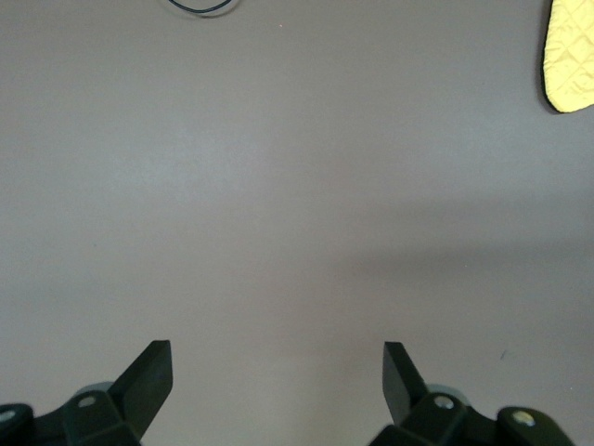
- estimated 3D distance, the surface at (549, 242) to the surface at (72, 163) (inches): 32.5
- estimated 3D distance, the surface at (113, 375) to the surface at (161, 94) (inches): 20.0
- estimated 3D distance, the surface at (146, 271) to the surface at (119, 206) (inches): 4.8
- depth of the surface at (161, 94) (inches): 23.3
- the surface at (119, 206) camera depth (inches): 24.2
